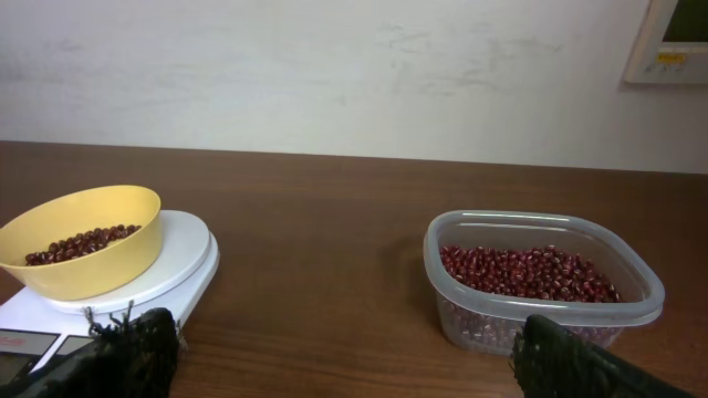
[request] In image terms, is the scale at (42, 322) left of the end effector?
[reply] yes
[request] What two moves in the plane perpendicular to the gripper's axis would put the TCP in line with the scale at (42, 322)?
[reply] left: 24.3 centimetres, then down: 13.3 centimetres
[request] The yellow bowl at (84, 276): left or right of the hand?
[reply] left
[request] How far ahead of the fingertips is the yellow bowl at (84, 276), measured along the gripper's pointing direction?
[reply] 14.2 centimetres
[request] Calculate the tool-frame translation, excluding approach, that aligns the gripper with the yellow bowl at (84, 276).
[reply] left: 19.8 centimetres, then down: 9.1 centimetres
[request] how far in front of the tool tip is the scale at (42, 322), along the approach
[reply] 14.0 centimetres
